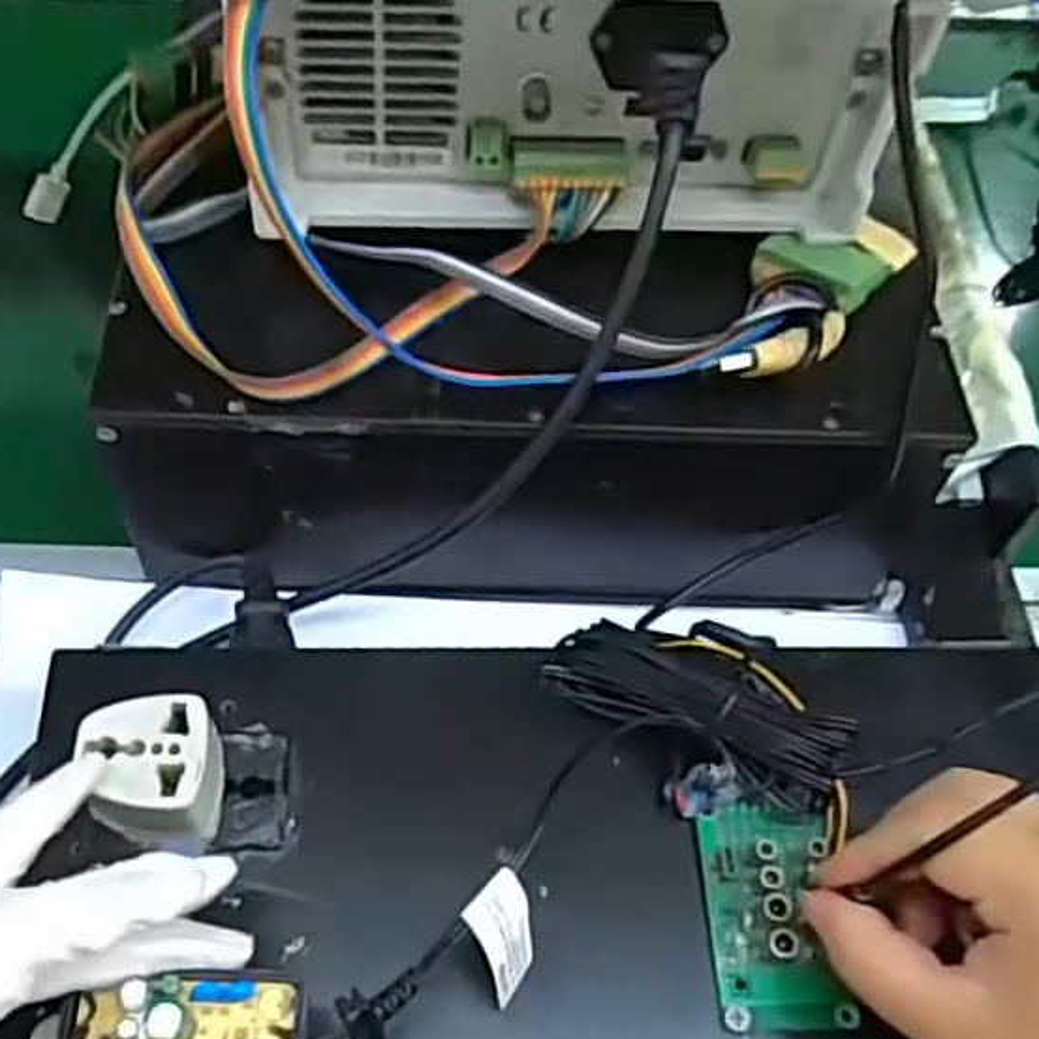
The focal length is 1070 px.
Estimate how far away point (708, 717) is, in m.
0.330
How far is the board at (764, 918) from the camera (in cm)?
32.3
